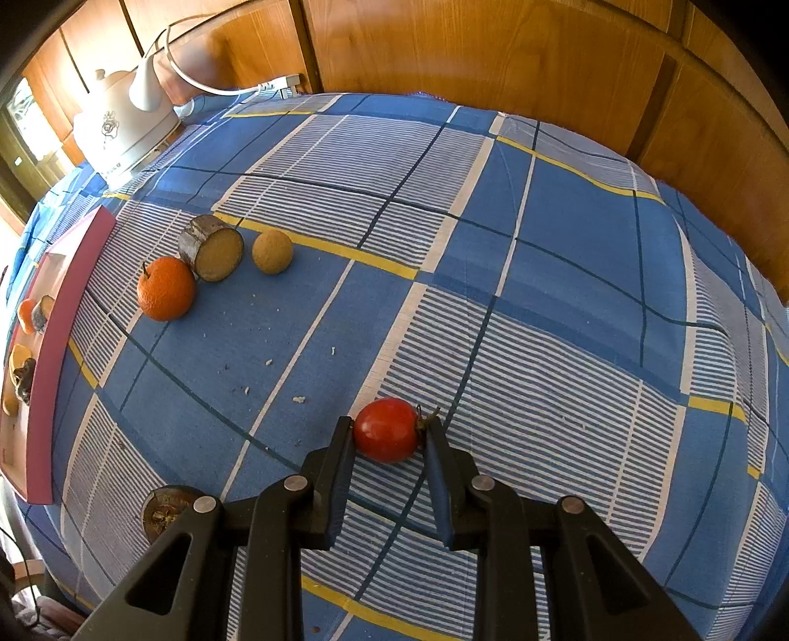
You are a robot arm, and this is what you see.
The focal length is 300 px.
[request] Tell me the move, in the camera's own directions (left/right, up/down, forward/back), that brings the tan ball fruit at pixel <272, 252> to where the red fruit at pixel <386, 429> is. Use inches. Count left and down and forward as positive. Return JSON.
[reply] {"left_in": -2.4, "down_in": 3.2, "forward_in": -1.7}
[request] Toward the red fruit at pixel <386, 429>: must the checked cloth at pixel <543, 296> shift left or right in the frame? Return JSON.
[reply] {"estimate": "left"}
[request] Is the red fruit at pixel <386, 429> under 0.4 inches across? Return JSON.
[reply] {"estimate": false}
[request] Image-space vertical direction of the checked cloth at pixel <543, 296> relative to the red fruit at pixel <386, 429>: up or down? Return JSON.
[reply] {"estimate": "up"}
